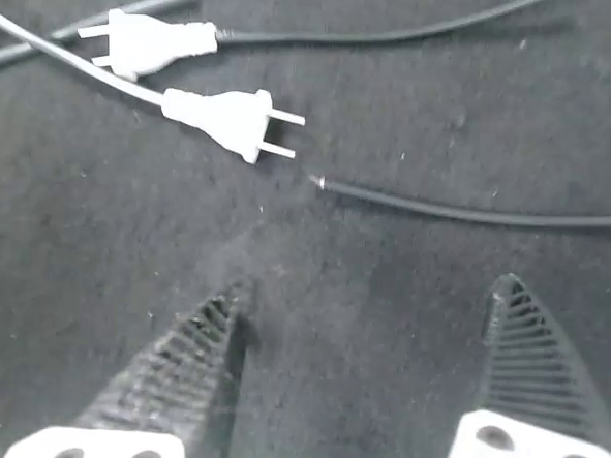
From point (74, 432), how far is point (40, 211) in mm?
128

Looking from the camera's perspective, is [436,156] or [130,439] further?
[436,156]

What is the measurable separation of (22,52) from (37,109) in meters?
0.025

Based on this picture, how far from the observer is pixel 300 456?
0.536 ft

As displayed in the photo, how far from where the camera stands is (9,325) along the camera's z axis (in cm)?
17.9

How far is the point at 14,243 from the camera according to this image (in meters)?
0.181

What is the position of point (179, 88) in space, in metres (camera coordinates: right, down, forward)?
(-0.049, -0.054, 0.181)

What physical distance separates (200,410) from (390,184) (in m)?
0.108

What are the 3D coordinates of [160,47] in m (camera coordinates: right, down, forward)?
(-0.053, -0.067, 0.172)

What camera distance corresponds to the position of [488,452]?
7.3cm

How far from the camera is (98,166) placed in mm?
181

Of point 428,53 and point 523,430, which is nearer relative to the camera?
point 523,430

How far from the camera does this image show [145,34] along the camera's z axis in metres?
0.171

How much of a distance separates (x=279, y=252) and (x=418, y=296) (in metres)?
0.051

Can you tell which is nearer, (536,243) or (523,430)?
(523,430)

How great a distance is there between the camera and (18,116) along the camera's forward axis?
0.186 meters

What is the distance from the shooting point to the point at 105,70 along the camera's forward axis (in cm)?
17.7

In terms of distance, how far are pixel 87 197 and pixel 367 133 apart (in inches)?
4.29

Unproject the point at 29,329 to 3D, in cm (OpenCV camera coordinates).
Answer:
(-10.4, 3.8, 17.8)

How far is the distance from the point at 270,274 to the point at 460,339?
7.0 cm

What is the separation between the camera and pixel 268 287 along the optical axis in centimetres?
17.0
